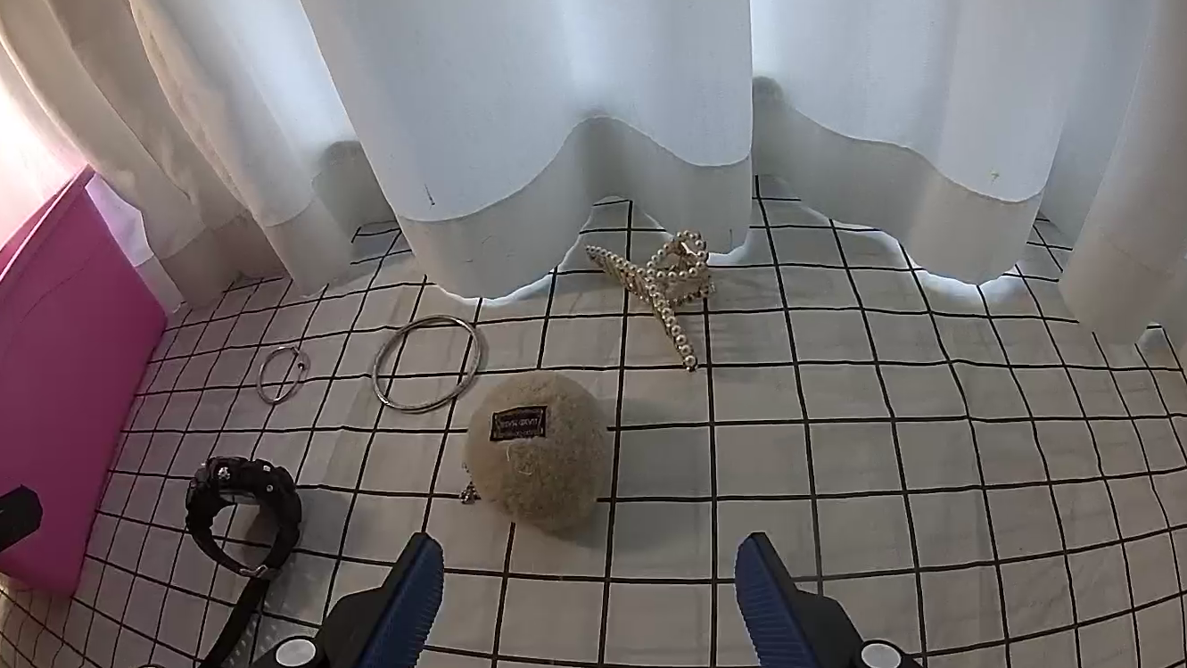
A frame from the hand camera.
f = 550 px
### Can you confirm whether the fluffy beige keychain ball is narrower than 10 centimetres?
Yep

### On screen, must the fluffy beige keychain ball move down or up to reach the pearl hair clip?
Up

